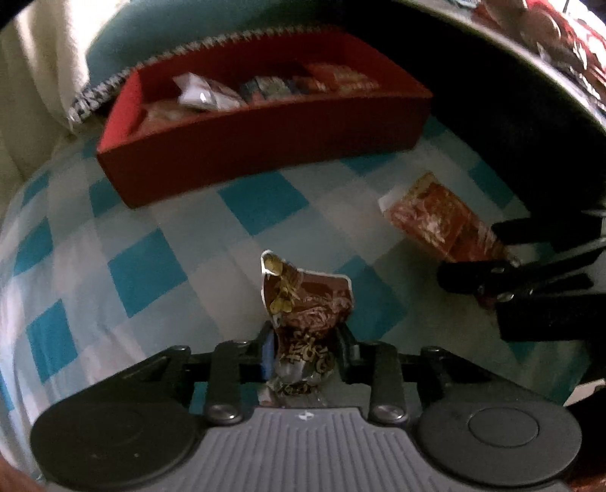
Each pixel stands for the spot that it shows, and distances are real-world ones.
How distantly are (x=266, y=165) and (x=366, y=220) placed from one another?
0.091 metres

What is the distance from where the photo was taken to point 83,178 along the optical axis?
8.31 inches

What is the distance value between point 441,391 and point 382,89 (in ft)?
0.964

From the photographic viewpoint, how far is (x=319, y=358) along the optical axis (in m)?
0.132

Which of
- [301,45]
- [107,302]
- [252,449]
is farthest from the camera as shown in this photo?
[301,45]

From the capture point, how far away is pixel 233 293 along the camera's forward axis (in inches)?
6.79

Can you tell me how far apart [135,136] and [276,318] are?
150 mm

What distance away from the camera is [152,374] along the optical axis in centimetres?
7.5

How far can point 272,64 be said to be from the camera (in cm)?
31.7

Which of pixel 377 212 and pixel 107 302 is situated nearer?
pixel 107 302

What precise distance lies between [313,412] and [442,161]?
277mm

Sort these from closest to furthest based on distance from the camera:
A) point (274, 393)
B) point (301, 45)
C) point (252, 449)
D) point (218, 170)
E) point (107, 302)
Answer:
1. point (252, 449)
2. point (274, 393)
3. point (107, 302)
4. point (218, 170)
5. point (301, 45)

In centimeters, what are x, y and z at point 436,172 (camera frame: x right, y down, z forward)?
(13.0, -8.9, 24.5)

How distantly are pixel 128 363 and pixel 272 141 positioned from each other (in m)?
0.184

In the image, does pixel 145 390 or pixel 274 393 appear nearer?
pixel 145 390

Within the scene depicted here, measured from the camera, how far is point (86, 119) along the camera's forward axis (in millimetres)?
255

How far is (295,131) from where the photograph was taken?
0.645ft

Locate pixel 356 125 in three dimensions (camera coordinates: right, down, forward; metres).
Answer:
(0.042, -0.113, 0.209)

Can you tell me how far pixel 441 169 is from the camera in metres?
0.248

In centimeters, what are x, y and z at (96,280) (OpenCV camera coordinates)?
(-15.2, 1.3, 16.5)

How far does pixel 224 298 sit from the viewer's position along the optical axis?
0.170 metres

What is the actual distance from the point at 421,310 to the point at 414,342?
23 millimetres

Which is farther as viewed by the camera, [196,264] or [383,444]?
[196,264]
